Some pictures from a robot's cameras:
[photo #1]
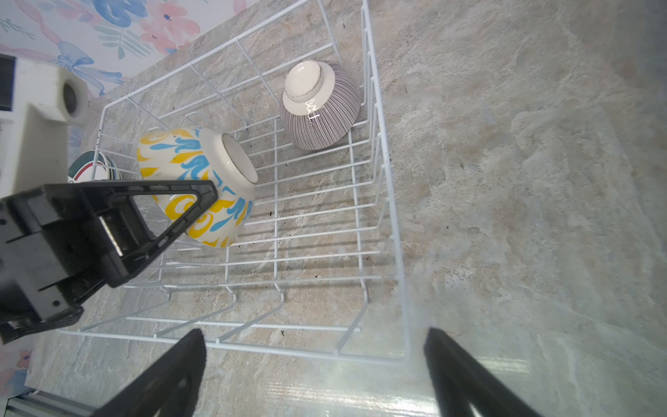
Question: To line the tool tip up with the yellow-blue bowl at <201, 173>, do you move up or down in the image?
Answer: up

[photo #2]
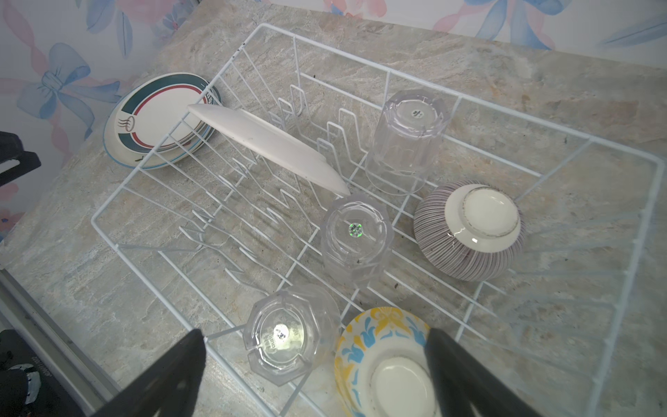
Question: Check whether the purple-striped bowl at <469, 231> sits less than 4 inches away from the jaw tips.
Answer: No.

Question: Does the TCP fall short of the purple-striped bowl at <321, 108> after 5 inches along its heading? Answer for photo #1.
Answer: Yes.

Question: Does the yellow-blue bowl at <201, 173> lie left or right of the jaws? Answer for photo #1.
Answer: left

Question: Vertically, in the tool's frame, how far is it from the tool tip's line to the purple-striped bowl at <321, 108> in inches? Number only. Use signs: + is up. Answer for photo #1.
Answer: +2.5

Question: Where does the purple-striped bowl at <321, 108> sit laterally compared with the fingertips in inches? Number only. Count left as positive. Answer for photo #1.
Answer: -0.4

